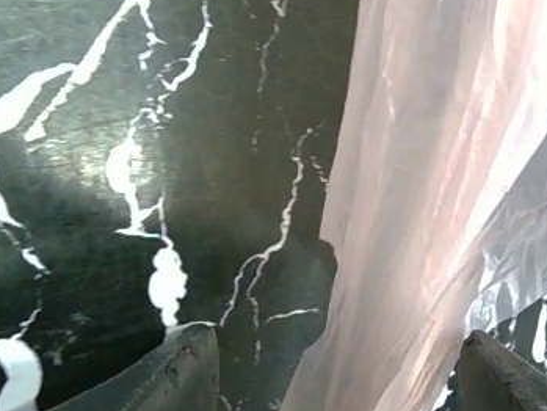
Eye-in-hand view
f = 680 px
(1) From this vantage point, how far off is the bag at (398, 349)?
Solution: approx. 15 cm
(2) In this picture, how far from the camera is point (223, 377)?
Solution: approx. 16 cm
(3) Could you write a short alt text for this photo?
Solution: A crinkled, pale pink sheet of plastic lies on a dark, white-veined surface, with gripper fingertips at the bottom edge.
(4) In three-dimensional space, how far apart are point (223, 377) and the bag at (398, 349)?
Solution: approx. 4 cm
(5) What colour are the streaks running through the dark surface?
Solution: The streaks are white.
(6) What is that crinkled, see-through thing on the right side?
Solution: It looks like a piece of thin, translucent plastic, possibly a plastic bag.
